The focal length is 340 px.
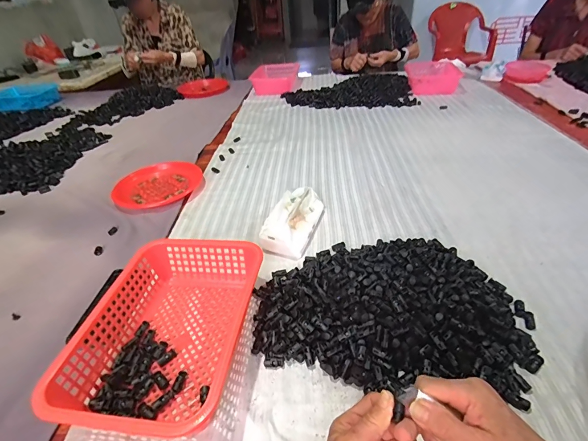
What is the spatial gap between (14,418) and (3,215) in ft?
1.857

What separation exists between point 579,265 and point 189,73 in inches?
67.85

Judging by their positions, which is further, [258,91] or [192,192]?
[258,91]

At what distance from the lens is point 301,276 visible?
0.570 metres

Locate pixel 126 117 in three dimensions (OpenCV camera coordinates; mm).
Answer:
(-672, -412, 1361)

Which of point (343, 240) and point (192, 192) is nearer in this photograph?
point (343, 240)

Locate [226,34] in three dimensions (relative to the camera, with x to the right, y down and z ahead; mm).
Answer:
(-490, -1351, 2462)

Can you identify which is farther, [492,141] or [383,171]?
[492,141]

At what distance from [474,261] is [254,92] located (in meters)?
1.192

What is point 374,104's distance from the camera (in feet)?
4.177

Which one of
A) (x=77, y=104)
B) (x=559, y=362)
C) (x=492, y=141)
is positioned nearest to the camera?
(x=559, y=362)

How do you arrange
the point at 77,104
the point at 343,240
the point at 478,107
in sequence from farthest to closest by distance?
1. the point at 77,104
2. the point at 478,107
3. the point at 343,240

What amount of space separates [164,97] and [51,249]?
39.50 inches

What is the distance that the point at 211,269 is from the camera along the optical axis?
1.952 feet

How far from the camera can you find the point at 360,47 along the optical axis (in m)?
1.705

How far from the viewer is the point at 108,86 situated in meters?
1.754

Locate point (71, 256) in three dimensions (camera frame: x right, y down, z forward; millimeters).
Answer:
(-452, 73, 688)

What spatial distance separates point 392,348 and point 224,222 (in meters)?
0.446

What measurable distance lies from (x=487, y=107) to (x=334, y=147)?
594 mm

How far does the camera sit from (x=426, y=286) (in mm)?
512

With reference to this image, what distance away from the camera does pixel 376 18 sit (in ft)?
5.122

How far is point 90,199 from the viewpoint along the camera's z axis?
852 millimetres

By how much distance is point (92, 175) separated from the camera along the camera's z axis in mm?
980
